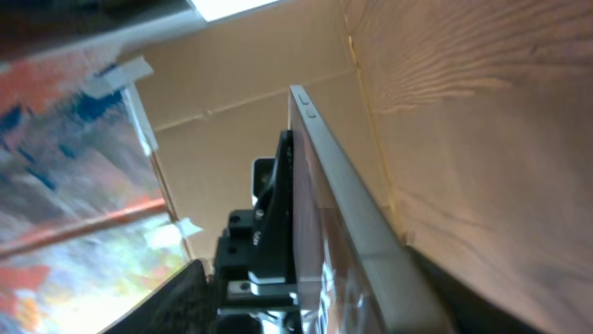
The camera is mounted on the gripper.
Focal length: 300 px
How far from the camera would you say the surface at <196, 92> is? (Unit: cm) About 77.5 cm.
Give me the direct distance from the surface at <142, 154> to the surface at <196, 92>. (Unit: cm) About 22.1 cm.
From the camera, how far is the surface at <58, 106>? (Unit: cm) About 76.9 cm.
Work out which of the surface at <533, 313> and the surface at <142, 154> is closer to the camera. The surface at <533, 313>.
